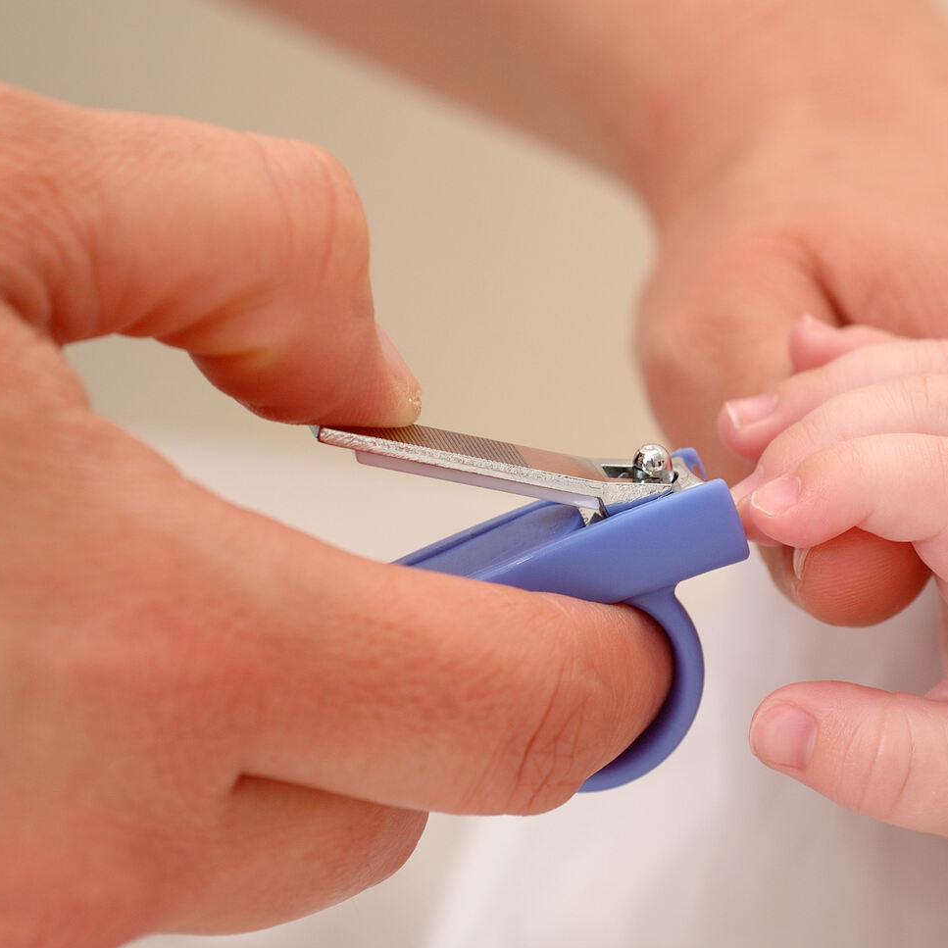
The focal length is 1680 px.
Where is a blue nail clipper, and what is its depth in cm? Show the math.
Location: (580, 542)
Opposite edges: (316, 428), (698, 636)
Size in the image = √((698 - 316)² + (636 - 428)²) = 435 px
Real size ≈ 4.1 cm
Depth = focal length · real size / size in the image = 1680 · 4.1 / 435 = 15.8 cm
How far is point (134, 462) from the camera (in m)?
0.13
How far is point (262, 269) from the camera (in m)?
0.14
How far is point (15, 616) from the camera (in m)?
0.12
